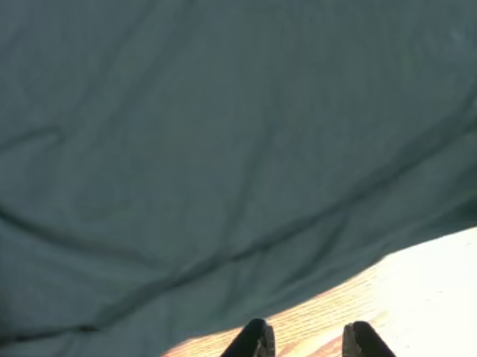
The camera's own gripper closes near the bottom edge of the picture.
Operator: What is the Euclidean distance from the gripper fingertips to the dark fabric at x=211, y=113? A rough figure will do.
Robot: approx. 9 inches
